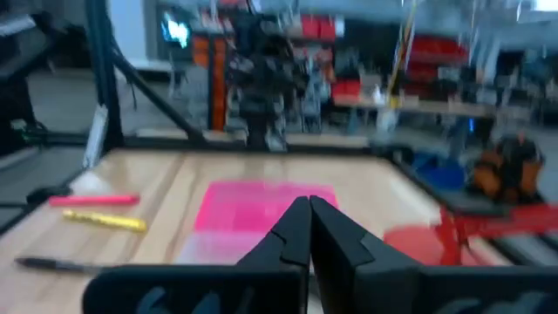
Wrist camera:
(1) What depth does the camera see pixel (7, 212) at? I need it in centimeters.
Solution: 42.7 cm
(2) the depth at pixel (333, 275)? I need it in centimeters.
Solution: 7.1 cm
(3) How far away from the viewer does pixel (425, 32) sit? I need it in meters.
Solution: 3.794 m
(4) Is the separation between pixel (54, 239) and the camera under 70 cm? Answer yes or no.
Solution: yes
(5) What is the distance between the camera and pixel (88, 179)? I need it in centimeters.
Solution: 54.5 cm
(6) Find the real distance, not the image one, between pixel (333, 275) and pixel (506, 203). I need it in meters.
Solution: 2.942 m
